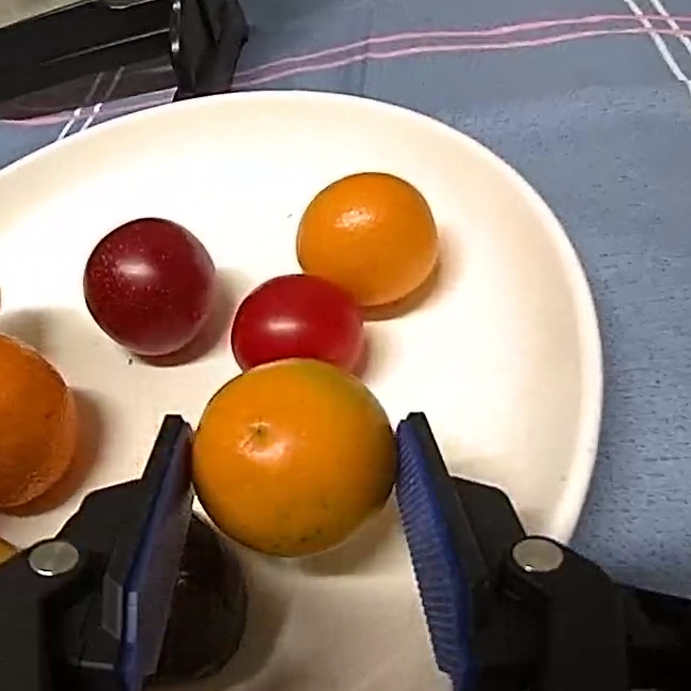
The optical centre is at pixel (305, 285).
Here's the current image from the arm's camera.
Input: Please state where the dark red plum is relative to the camera as three numbers (x, y, z) in millimetres, using axes x right, y down, z forward.
Output: (-41, 5, 176)
